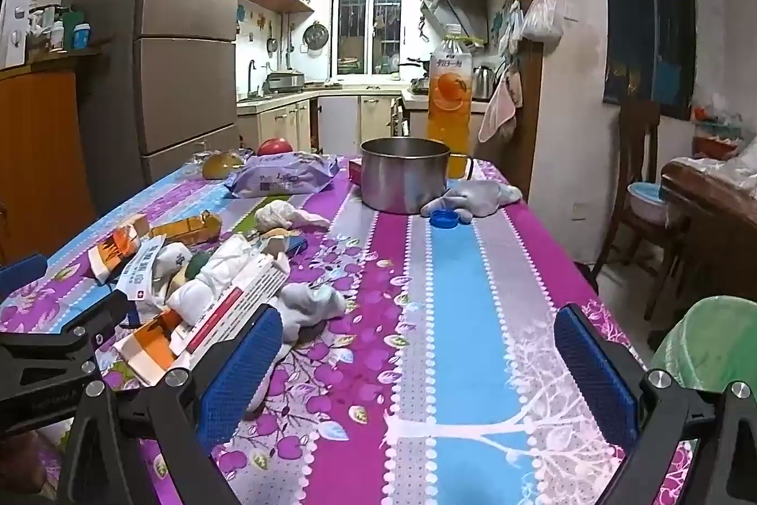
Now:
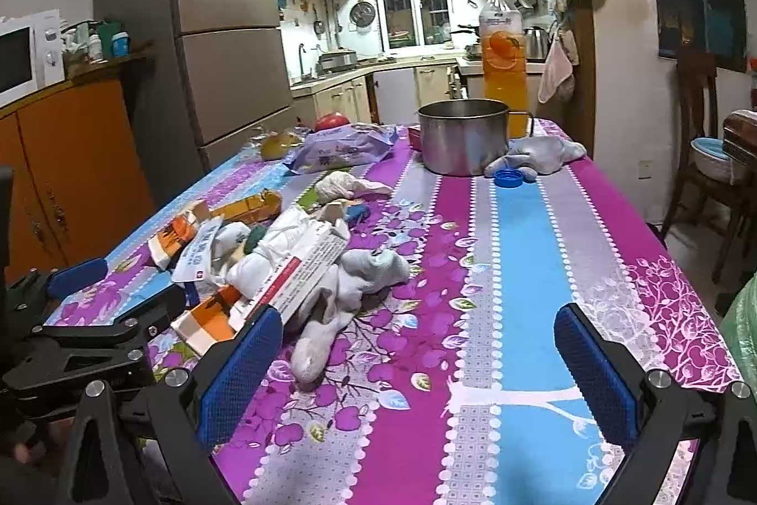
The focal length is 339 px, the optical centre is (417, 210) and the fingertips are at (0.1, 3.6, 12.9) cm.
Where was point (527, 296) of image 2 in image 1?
[460, 335]
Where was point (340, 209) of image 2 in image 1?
[282, 243]
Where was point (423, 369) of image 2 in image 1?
[360, 402]
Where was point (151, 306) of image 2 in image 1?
[96, 312]
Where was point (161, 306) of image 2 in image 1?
[106, 312]
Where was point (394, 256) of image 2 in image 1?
[332, 291]
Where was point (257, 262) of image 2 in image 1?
[199, 289]
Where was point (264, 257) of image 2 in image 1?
[206, 284]
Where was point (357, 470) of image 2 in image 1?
[302, 497]
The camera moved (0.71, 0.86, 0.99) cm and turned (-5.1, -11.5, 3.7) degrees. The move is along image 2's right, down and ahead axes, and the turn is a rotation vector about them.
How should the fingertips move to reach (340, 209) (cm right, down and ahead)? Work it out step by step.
In image 1: (282, 243)
Lens distortion: too large to triangulate
Estimated depth: about 27.2 cm
Right of the camera = (x - centre x) * depth / focal length = (340 - 417) * 27.2 / 339 = -6.2 cm
Down from the camera = (y - centre y) * depth / focal length = (209 - 210) * 27.2 / 339 = -0.1 cm
Offset = (right, down, depth) - fingertips = (-6.2, -0.1, 27.2) - (0.1, 3.6, 12.9) = (-6.3, -3.7, 14.3) cm
Would the fingertips close on that exact spot? no
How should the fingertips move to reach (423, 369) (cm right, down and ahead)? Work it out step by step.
In image 1: (360, 402)
Lens distortion: too large to triangulate
Estimated depth: about 21.0 cm
Right of the camera: about 0.4 cm
Down from the camera: about 10.7 cm
Offset = (right, down, depth) - fingertips = (0.4, 10.7, 21.0) - (0.1, 3.6, 12.9) = (0.3, 7.1, 8.1) cm
Would the fingertips close on that exact spot? no
